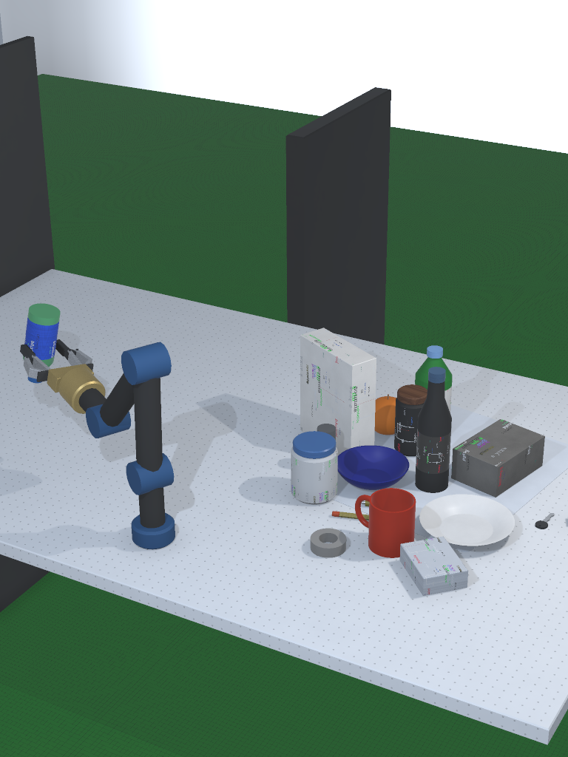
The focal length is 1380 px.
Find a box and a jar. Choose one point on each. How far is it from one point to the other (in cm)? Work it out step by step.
Box: pixel (498, 457), depth ≈ 246.7 cm
Jar: pixel (407, 418), depth ≈ 255.8 cm
Gap across the image ≈ 16.7 cm
Depth gap = 255.8 - 246.7 = 9.1 cm
Straight-line distance = √(gap across the image² + depth gap²) = √(16.7² + 9.1²) = 19.0 cm
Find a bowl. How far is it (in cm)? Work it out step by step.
Location: (372, 466)
Opposite edges: (337, 467), (408, 467)
Size in pixels = 408 - 337 = 71 px
Physical size ≈ 12.9 cm
Distance = focal length · physical size / size in pixels = 1380 · 12.9 / 71 = 250.7 cm
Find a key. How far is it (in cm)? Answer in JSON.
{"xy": [543, 522], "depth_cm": 239.2}
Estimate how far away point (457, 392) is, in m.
2.828
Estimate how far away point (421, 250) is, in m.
5.741
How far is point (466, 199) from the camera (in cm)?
628.7
